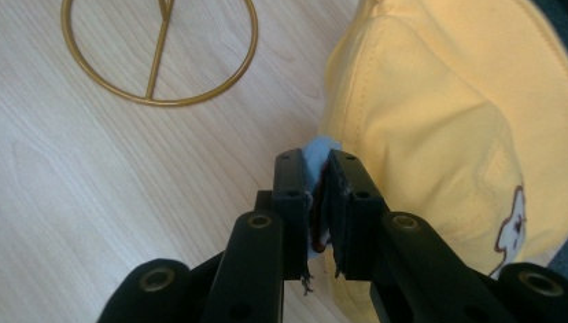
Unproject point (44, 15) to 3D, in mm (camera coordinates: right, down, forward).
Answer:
(-195, -119, 242)

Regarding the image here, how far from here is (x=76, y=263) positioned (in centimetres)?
21.5

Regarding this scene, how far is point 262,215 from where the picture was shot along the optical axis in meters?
0.076

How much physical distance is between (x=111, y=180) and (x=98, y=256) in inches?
2.22

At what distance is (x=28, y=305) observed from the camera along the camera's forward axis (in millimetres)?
204

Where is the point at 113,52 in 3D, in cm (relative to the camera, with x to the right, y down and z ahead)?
(-14.3, -9.1, 24.9)

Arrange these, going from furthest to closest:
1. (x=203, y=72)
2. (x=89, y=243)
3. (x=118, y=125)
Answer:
(x=203, y=72) → (x=118, y=125) → (x=89, y=243)

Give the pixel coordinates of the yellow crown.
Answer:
[441, 121]

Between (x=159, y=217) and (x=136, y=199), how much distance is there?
2.3 cm

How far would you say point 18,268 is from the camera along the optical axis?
0.207 meters

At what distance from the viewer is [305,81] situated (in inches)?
11.16

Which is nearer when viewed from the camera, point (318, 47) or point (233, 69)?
point (233, 69)

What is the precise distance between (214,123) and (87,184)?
0.108m

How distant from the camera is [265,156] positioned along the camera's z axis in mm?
262

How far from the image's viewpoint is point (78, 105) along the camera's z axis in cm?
23.6

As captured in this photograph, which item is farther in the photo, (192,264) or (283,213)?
(192,264)

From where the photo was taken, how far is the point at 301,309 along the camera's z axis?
0.802 ft

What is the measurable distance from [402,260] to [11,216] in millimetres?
267
